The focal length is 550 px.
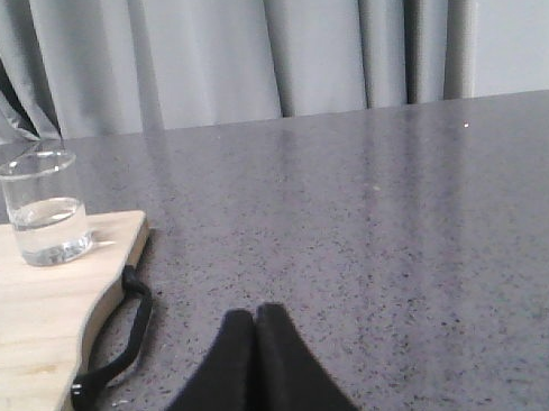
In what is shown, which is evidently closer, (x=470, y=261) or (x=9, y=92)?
(x=470, y=261)

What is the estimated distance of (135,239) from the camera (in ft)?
1.206

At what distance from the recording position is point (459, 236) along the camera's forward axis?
366 millimetres

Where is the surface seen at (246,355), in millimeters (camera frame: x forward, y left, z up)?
(92, 5, -25)

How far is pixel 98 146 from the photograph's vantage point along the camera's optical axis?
67.1 cm

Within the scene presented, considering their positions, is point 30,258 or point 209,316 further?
point 30,258

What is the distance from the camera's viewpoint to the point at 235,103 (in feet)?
2.338

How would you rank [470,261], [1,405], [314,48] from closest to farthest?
1. [1,405]
2. [470,261]
3. [314,48]

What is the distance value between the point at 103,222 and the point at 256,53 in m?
0.370

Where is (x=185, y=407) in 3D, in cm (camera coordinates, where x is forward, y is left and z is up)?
(7.7, 1.2, -2.8)

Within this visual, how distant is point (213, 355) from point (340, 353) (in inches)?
7.22

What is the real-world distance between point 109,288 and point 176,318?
0.043 m

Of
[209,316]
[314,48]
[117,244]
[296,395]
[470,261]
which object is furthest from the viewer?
[314,48]

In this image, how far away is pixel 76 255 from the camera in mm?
345

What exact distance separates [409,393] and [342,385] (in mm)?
28

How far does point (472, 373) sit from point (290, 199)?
236 millimetres

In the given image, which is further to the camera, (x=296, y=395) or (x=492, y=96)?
(x=492, y=96)

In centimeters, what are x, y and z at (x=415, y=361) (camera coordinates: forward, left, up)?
(25.5, -6.5, -7.1)

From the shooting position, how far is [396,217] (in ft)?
1.324

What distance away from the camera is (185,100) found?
0.729 metres

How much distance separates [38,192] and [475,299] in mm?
254

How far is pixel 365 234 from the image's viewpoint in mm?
382

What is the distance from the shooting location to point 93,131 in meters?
0.728
